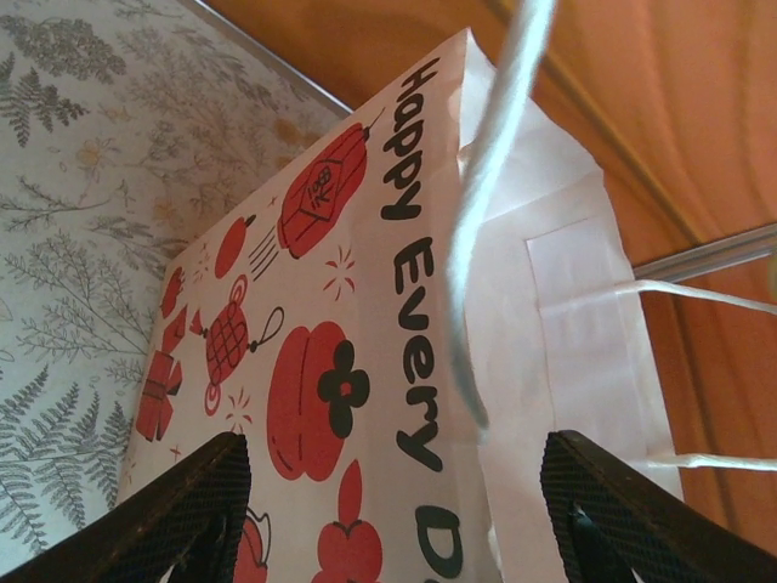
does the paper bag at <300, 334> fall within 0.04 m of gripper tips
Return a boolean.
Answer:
False
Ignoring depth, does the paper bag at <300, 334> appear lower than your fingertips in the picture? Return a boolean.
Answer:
False
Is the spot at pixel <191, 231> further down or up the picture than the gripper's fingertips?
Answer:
Up
